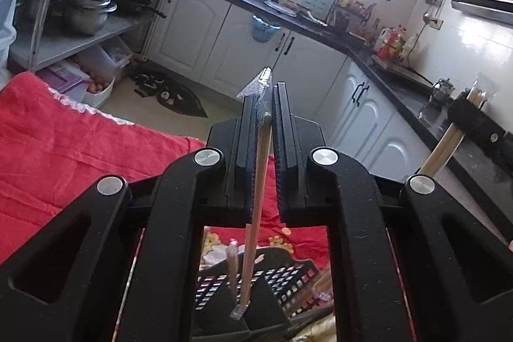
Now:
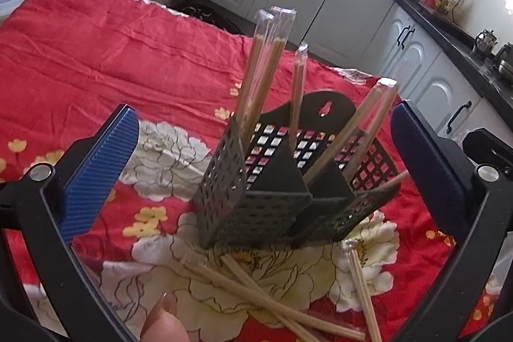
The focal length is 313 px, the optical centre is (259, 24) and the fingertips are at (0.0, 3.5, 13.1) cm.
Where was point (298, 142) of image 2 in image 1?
[237, 283]
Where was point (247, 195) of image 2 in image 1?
[194, 340]
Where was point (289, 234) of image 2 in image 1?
out of view
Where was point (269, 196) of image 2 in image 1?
[213, 337]
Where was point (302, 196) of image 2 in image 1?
[242, 333]
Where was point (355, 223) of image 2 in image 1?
[302, 327]
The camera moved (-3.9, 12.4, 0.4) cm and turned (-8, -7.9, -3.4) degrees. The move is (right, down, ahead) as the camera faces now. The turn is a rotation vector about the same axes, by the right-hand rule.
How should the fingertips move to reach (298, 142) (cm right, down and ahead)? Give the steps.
Same point in image 1: (237, 283)
Lens distortion: too large to triangulate
Depth by eye: about 28.6 cm
Right of the camera: about 3.7 cm
Down from the camera: about 11.4 cm
From the fingertips = (right, down, depth) - fingertips = (3.7, 11.4, 28.6) - (0.0, 3.5, 13.1) = (3.7, 7.9, 15.5) cm
If I closed now, would that point be between the fingertips? no
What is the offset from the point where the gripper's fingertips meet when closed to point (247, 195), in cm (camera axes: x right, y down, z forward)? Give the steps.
Same point in image 1: (194, 340)
Lens distortion: too large to triangulate
Depth by eye: about 19.9 cm
Right of the camera: about -0.9 cm
Down from the camera: about 12.2 cm
From the fingertips = (right, down, depth) - fingertips = (-0.9, 12.2, 19.9) - (0.0, 3.5, 13.1) = (-0.9, 8.7, 6.8) cm
If I closed now, would that point be between the fingertips? no
